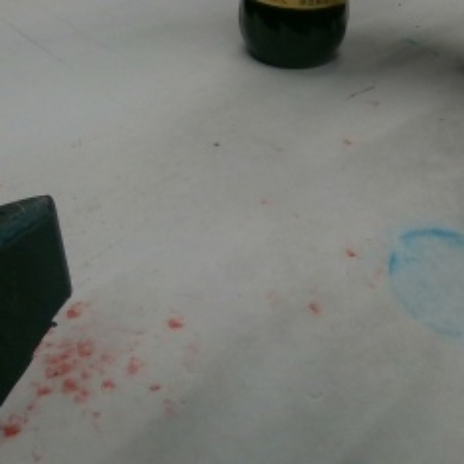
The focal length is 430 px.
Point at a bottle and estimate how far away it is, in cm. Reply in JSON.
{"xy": [291, 28], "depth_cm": 23.6}
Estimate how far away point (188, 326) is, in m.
0.134
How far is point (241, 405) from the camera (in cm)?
11.8
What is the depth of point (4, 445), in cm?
10.8
